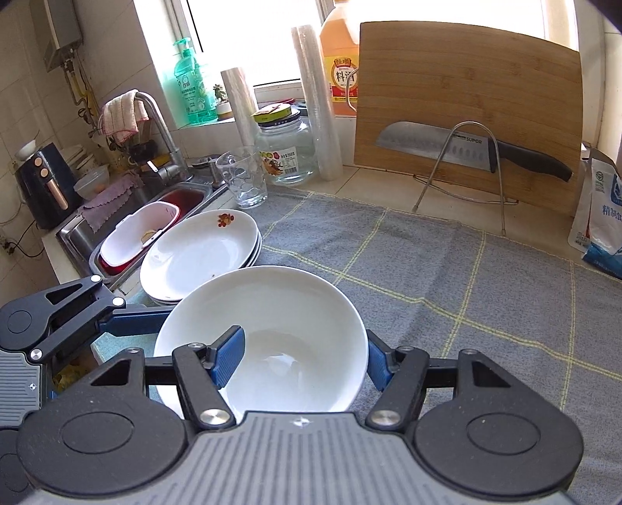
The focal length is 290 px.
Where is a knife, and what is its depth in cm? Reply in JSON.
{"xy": [418, 139], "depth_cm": 36.6}
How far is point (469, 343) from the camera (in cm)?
25.2
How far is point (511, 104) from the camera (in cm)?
26.8
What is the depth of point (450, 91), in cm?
31.4
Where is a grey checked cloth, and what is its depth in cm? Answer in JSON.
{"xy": [439, 286], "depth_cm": 30.7}
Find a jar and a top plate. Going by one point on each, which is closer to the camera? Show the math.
Jar: at (283, 141), depth ≈ 49.4 cm
Top plate: at (210, 244), depth ≈ 44.0 cm
Depths: 44.0 < 49.4
Closer to the camera: top plate
